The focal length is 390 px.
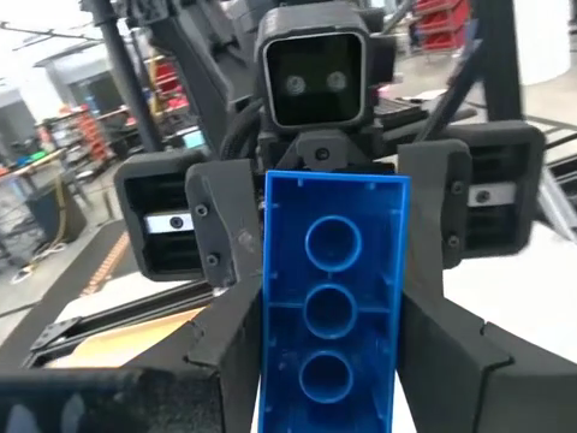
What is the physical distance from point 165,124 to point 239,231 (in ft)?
2.957

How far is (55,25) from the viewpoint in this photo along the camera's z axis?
4349 mm

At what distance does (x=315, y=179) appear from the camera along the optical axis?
0.086 m

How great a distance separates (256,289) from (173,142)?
96.5 centimetres

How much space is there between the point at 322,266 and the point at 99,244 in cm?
377.2

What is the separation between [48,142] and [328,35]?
17.255 feet

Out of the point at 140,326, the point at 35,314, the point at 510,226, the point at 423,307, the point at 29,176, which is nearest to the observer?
the point at 423,307

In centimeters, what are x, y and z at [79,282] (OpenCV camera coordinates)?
(-154.2, 48.5, 286.9)

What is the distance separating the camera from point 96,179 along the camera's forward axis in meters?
4.941

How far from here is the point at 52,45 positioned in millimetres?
4410

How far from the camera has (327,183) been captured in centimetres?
8.7

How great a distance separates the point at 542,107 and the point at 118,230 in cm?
379.0

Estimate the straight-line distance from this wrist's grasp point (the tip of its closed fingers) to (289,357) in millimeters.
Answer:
25

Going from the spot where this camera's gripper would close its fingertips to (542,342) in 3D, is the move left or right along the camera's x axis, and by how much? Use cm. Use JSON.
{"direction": "right", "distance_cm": 21.3}

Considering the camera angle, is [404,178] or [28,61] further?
[28,61]

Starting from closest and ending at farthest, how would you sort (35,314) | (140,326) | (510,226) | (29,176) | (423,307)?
(423,307) < (510,226) < (140,326) < (35,314) < (29,176)

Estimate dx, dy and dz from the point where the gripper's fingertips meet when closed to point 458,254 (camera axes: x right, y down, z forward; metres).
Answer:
(0.062, -0.004, 0.055)

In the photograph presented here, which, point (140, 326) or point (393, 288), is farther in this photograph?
point (140, 326)

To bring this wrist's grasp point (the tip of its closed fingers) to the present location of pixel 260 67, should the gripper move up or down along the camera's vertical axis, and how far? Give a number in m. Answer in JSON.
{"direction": "up", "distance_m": 0.082}

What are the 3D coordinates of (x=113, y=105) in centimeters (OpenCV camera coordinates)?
(-217.8, -138.5, 485.4)

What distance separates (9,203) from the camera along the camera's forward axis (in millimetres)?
4014

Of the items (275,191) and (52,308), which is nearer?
(275,191)

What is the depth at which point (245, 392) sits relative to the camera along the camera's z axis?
2.86 inches

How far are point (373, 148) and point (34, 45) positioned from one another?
5.379 m

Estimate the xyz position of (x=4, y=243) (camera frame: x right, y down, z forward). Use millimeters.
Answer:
(-2769, 264, 3771)

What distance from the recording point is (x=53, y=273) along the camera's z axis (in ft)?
10.516

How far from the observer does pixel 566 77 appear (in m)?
3.535
